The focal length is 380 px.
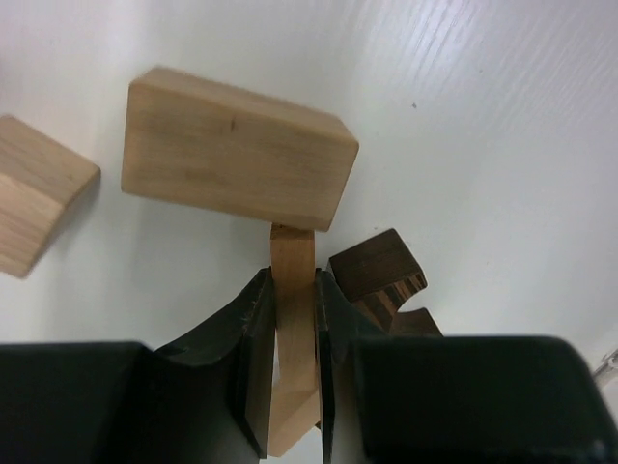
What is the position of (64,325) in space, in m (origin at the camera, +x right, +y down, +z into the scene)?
(-0.101, 0.038, 0.152)

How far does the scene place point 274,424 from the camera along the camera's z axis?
0.520ft

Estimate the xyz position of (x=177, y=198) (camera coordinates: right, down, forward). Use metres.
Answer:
(-0.037, -0.009, 0.103)

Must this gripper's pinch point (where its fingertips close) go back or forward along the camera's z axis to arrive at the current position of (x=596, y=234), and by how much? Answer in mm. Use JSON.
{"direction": "forward", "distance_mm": 22}

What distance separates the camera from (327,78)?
0.396 ft

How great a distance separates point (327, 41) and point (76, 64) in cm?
7.4

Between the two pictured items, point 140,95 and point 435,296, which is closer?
point 140,95

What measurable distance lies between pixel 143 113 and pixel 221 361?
65 millimetres

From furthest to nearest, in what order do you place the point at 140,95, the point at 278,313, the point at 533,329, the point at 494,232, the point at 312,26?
the point at 533,329 → the point at 494,232 → the point at 278,313 → the point at 312,26 → the point at 140,95

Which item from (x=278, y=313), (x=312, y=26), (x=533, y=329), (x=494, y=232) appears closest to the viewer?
(x=312, y=26)

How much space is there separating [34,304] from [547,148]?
8.18 inches

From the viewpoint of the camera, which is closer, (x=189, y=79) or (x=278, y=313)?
(x=189, y=79)

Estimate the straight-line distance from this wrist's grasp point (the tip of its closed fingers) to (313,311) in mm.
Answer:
19

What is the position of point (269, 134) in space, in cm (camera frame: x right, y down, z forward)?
(-1.1, -2.5, 9.8)

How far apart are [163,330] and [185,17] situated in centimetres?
12.0

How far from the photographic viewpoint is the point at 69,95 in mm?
112

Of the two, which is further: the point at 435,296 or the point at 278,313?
the point at 435,296

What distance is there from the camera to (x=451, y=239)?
0.525 feet

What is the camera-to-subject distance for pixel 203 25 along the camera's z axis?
108 millimetres

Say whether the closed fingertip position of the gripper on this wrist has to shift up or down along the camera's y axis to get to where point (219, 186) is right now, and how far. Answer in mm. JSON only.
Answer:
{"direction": "up", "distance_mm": 31}

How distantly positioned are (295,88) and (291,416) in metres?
0.127

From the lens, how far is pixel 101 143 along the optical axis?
12.0 centimetres

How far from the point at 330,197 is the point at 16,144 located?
0.303 ft

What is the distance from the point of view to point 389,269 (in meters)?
0.136

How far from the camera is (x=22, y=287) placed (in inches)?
5.54

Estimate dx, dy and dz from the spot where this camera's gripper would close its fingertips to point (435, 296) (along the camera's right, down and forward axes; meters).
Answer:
(0.064, 0.011, 0.026)

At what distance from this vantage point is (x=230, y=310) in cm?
10.1
